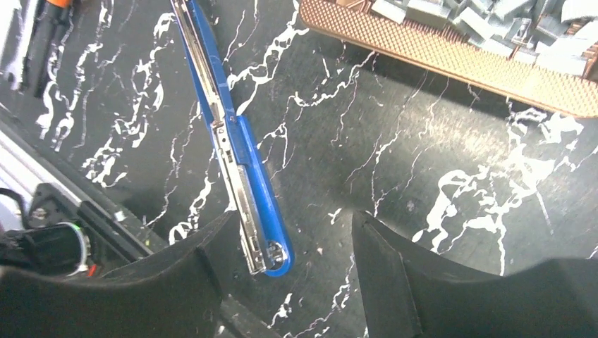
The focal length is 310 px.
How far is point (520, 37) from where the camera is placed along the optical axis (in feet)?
0.666

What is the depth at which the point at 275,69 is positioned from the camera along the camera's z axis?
27.8 centimetres

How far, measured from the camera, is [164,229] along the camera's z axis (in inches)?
13.13

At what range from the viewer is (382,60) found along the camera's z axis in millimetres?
246

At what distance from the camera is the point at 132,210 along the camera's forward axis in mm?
349

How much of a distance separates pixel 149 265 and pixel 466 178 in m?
0.225

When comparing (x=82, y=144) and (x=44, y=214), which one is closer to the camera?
(x=82, y=144)

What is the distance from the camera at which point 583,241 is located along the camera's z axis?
0.207m

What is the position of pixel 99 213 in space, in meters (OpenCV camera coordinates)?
(-0.252, 0.052, 0.380)

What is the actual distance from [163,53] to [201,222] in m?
0.184

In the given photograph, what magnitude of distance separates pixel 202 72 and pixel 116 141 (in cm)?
15.1

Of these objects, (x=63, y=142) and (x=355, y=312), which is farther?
(x=63, y=142)

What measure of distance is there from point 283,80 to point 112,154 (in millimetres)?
228

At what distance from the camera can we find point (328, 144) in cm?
26.5

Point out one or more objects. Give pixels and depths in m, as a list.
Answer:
- brown tray (423, 49): 0.190 m

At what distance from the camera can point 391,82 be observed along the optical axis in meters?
0.244

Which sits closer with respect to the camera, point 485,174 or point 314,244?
point 485,174

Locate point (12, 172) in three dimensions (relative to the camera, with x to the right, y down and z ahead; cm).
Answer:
(-40.7, 0.1, 42.9)
